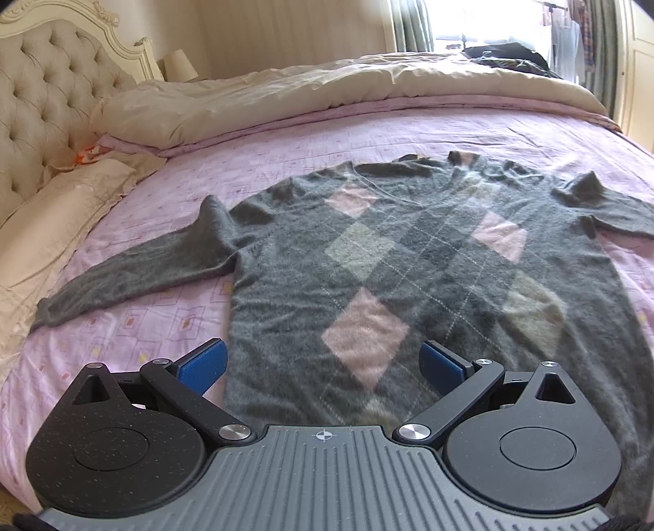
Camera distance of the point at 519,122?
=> 56.3 cm
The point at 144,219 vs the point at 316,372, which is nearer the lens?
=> the point at 316,372
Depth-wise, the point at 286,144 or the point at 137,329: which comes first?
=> the point at 137,329
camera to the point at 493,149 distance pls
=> 45.7 cm
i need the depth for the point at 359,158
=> 48.4 cm
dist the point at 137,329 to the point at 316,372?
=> 20.9 cm
